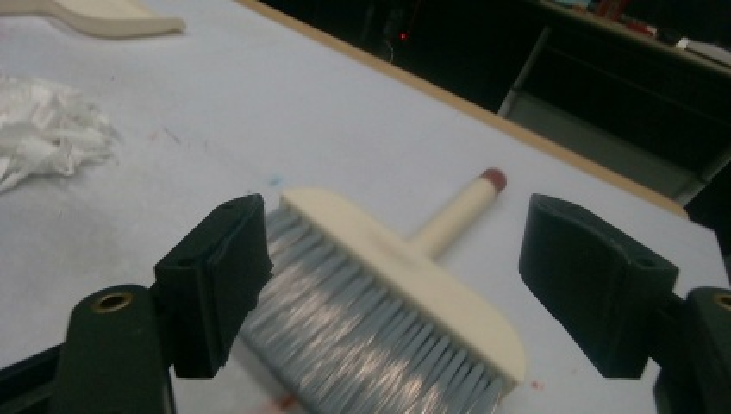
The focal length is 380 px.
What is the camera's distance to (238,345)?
173 mm

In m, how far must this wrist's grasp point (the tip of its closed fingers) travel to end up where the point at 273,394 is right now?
0.101

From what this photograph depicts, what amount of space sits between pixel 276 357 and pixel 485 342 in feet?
0.314

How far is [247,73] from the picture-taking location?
15.19 inches

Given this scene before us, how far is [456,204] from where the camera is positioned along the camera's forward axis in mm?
289

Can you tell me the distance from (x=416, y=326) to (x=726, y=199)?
168.0cm

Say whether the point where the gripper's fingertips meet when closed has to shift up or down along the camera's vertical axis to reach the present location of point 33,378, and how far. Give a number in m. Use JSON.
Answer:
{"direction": "down", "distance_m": 0.019}

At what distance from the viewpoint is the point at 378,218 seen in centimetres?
26.7

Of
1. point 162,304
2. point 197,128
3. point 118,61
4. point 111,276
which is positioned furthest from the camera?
point 118,61

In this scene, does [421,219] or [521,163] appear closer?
[421,219]

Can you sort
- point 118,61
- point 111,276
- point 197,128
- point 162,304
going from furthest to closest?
point 118,61, point 197,128, point 111,276, point 162,304

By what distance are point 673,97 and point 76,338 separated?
1.710 meters

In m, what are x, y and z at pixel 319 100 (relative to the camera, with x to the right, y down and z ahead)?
(-0.046, -0.107, 0.379)

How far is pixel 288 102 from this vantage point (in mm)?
361

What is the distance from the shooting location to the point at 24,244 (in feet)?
0.601

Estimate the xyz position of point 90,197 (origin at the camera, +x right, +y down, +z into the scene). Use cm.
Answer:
(-15.8, -0.5, 21.4)

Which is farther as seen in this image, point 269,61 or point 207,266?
point 269,61

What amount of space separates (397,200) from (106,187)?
0.627 feet

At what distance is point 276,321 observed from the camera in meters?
0.172

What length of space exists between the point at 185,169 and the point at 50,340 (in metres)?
0.127

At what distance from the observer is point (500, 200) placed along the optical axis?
1.068 feet

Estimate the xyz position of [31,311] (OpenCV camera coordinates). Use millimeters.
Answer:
(-144, 45, 161)

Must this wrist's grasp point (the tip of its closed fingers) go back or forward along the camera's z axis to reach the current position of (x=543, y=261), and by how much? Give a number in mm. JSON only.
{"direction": "back", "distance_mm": 23}

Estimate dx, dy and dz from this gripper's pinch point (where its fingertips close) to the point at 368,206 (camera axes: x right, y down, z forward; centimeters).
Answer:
(-0.6, -0.7, 16.1)

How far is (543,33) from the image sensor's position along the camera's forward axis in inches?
55.82

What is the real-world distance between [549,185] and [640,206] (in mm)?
106

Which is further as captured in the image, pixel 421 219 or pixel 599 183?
pixel 599 183
